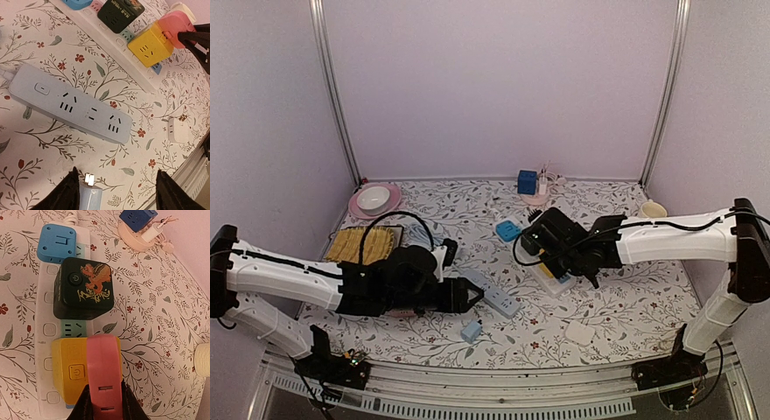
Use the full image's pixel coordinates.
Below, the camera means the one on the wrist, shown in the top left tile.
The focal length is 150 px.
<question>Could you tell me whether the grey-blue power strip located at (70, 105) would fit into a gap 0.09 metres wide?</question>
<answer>Yes</answer>
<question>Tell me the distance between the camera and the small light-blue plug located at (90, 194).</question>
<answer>About 0.143 metres</answer>
